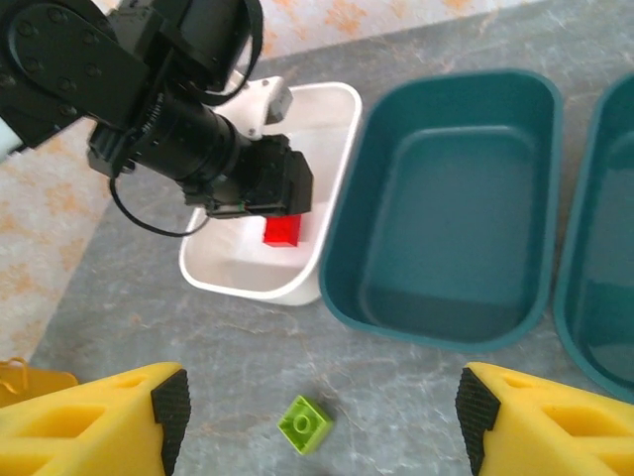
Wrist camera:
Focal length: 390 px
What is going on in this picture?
A black robot arm reaches into a white container with a red block, next to teal containers and a green brick on a grey marbled surface, with yellow gripper fingers at the bottom edge.
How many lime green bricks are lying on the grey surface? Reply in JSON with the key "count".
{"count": 1}
To pick up the lime green brick near (305,424), how wide is it across?
3.8 cm.
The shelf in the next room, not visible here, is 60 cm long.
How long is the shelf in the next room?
The shelf in the next room is 60 cm long.
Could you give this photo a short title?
Robot arm sorting toy bricks
